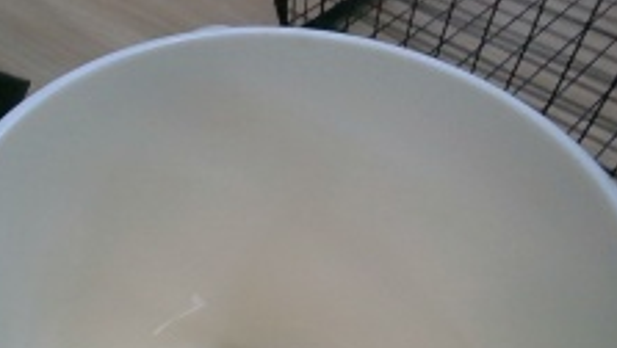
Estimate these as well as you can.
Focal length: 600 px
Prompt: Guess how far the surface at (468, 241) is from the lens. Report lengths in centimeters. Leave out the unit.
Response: 9.9

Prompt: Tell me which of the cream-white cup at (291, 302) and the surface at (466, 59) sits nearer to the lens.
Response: cream-white cup at (291, 302)

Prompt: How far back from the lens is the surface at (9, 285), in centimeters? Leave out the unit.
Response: 7.5

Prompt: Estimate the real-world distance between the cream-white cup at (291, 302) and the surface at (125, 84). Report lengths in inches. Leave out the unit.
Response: 2.4

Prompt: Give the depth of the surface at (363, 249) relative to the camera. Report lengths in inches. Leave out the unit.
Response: 4.5

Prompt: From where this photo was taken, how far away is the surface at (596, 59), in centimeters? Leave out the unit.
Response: 28.6

